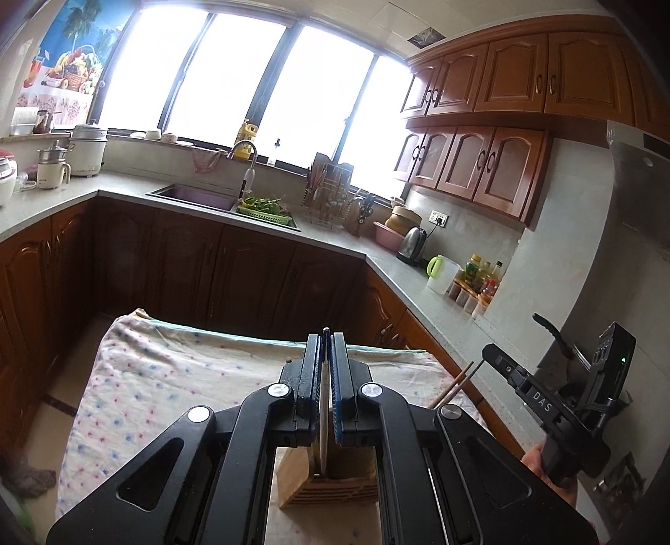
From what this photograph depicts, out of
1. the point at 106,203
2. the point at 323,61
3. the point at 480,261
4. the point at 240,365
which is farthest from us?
the point at 323,61

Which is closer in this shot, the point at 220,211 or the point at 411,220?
the point at 220,211

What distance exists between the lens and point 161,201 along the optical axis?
97.2 cm

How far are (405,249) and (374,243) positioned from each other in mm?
258

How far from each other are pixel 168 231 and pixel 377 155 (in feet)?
5.201

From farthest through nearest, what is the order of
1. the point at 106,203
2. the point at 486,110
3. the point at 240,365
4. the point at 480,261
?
the point at 480,261, the point at 106,203, the point at 486,110, the point at 240,365

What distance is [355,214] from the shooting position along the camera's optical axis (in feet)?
5.324

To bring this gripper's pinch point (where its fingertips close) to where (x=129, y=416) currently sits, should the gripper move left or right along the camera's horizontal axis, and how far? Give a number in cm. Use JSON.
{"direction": "left", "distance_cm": 26.7}

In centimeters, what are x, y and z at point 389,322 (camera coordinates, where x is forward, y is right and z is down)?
(101.8, 27.3, 19.3)

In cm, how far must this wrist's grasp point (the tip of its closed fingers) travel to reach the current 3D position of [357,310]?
116.9

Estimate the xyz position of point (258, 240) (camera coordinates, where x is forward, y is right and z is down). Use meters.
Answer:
(1.170, -0.293, -0.159)

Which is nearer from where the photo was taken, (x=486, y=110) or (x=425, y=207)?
(x=486, y=110)

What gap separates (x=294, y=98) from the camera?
1542 mm

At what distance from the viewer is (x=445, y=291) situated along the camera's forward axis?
1174 mm

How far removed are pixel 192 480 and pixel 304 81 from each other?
2.062 meters

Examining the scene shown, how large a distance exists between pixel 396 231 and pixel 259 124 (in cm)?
120.1

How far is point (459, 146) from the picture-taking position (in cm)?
113.0

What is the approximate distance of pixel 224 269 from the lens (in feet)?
3.922

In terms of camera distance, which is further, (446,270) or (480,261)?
(480,261)

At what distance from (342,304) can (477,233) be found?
890 mm

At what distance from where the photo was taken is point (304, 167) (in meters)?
1.708

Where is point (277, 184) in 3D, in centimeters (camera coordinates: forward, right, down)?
(157.2, -28.4, -58.2)

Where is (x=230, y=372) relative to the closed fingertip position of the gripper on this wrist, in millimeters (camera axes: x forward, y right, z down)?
(280, -161, 134)

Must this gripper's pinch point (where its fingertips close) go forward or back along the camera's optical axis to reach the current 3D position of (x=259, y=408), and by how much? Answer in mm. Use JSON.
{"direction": "back", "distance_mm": 63}

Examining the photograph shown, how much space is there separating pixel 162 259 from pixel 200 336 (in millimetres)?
865

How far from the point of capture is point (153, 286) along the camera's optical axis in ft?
3.728

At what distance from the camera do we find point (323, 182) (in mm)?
1489
